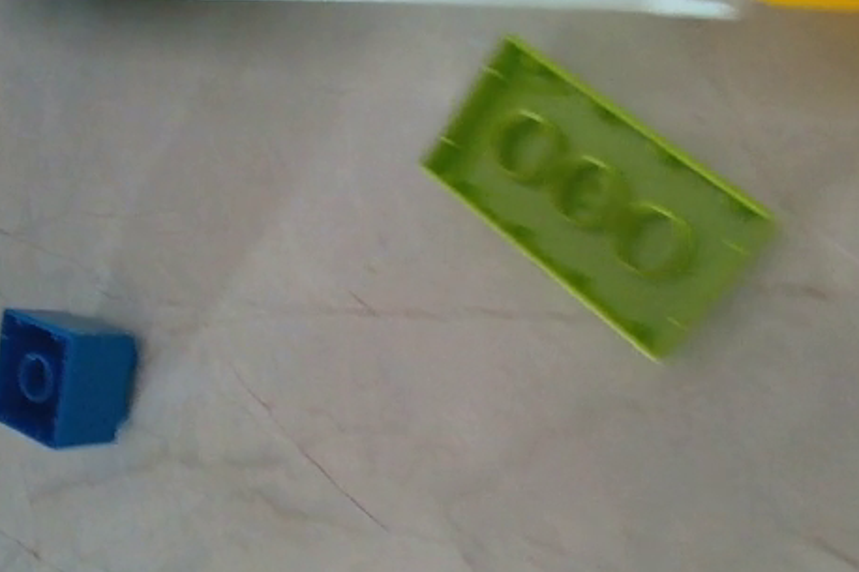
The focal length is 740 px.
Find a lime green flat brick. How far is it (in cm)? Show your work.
Position in the image: (599, 197)
Edge pixels: (547, 270), (646, 128)
Apparent span = sqrt((646 - 547)^2 + (270 - 128)^2) = 173 px
Real span ≈ 3.1 cm
Depth = focal length * real span / apparent span = 740 * 3.1 / 173 = 13.3 cm
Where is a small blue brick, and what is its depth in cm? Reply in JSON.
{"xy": [59, 377], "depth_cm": 19.5}
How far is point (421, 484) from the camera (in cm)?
16.9
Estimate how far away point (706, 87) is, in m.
0.139
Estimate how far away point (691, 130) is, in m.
0.140
